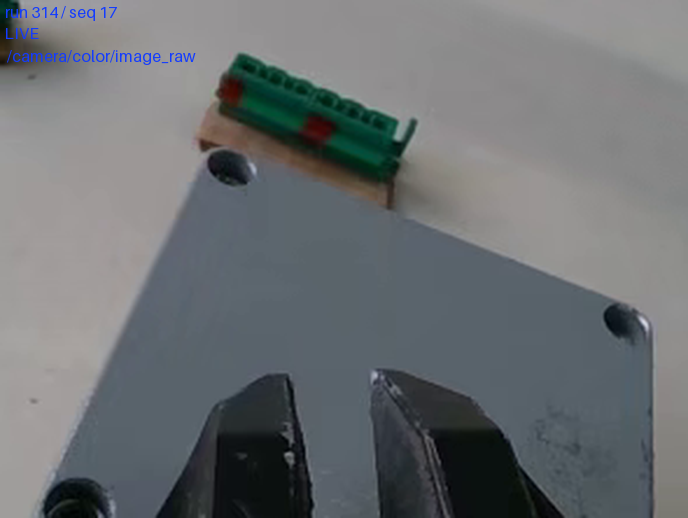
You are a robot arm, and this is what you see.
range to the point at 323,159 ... 0.232 m
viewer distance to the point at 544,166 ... 0.267 m
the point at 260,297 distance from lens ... 0.132 m
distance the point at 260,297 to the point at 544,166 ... 0.154 m
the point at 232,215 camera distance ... 0.144 m
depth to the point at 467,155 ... 0.259 m
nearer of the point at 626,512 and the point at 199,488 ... the point at 199,488
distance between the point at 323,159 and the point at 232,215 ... 0.091 m
